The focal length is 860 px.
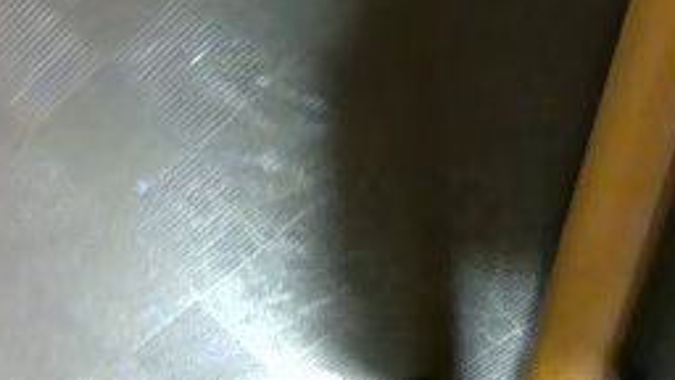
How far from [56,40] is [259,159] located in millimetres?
24

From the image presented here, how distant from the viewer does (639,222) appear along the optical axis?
86 millimetres

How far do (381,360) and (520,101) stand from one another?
3.5 centimetres

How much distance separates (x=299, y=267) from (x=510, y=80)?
3.2 centimetres

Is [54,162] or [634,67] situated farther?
[54,162]

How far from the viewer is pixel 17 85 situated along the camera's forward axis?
9.8cm

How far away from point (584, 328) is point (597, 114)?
0.080ft

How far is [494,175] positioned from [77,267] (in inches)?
1.94

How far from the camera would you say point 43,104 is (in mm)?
98

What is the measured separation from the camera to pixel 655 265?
88 millimetres

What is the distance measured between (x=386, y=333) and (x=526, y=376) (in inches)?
0.66

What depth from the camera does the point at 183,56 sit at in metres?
0.092

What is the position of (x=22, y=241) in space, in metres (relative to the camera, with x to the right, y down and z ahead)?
(-0.035, 0.006, 0.106)

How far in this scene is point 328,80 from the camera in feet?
0.292

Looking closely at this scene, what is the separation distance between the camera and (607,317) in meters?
0.091

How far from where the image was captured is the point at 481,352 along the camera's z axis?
0.320ft

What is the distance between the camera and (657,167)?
83 millimetres

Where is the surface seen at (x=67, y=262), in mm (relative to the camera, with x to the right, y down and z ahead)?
(-30, 8, 106)

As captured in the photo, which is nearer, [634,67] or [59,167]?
[634,67]

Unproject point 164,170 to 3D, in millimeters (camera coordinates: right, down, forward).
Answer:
(-18, -2, 98)
